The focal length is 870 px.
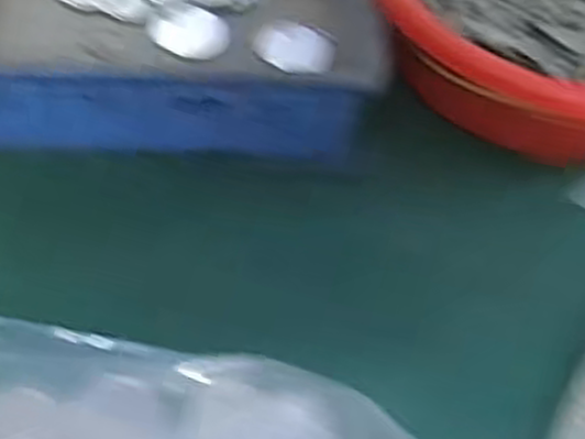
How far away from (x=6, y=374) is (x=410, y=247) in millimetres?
207

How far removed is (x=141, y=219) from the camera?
48.2cm

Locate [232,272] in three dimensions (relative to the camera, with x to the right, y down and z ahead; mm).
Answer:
(-33, 28, 474)

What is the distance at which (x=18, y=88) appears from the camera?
439mm

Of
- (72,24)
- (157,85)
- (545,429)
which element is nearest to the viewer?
(545,429)

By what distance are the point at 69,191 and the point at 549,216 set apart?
26.3 centimetres

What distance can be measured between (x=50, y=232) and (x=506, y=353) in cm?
24.4

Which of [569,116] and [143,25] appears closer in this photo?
[569,116]

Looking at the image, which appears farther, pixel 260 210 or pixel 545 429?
pixel 260 210

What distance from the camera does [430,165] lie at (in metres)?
0.498

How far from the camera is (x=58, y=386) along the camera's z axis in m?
0.385

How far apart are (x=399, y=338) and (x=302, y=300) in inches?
2.20

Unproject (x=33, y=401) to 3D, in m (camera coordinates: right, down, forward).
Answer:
(-0.112, 0.078, 0.375)

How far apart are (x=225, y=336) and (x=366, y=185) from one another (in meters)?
0.111

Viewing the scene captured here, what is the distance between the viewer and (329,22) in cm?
54.9

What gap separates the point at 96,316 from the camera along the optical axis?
0.466 meters

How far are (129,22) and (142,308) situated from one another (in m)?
0.181

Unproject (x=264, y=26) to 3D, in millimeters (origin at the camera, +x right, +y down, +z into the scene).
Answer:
(-18, -120, 538)

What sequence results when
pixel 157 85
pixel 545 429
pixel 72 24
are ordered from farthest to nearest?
pixel 72 24, pixel 157 85, pixel 545 429

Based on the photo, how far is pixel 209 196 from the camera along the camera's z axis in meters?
0.485

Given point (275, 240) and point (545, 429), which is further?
point (275, 240)

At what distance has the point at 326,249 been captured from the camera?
1.533ft

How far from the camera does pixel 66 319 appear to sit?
0.461 meters
